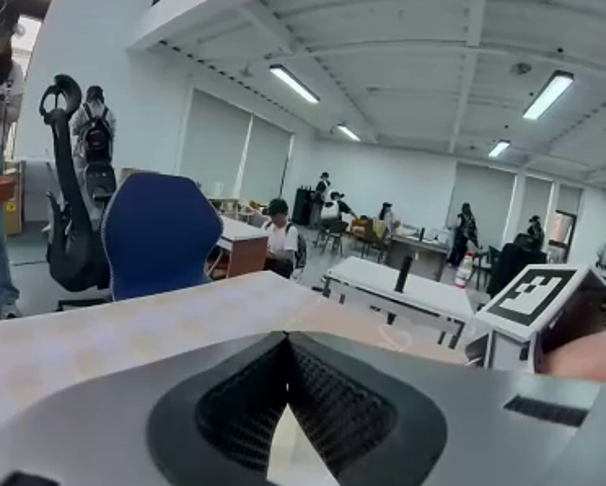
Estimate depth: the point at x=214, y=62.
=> approximately 120.9 inches
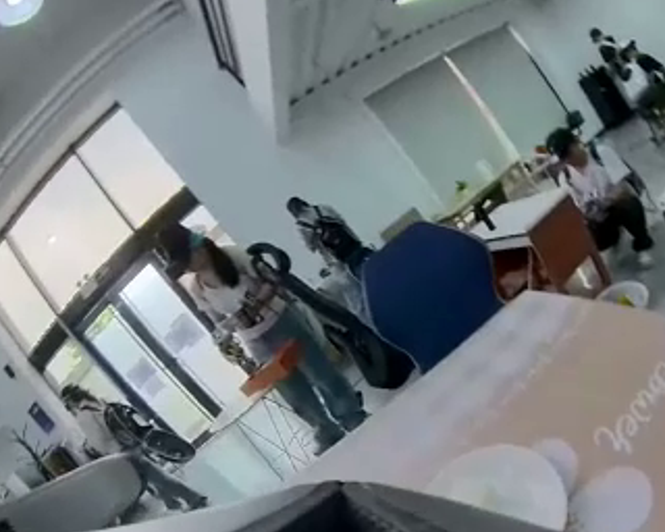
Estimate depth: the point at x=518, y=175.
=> approximately 141.1 inches
